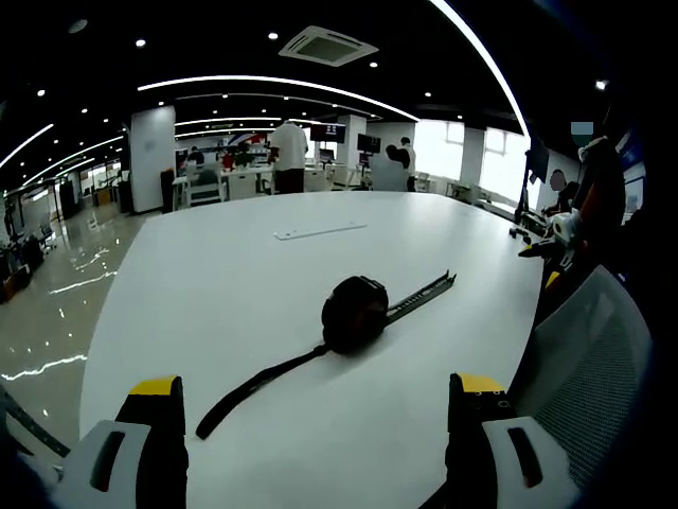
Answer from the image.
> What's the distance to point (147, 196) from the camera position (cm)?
Approx. 359.8 centimetres.
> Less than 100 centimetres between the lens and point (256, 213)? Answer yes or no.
Yes.
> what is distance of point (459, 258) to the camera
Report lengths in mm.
Approx. 533 millimetres.
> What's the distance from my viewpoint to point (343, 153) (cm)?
Approx. 620.0 centimetres.
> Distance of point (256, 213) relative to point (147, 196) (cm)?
Approx. 490.8 centimetres.
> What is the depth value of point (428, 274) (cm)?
Approx. 44.5 centimetres.
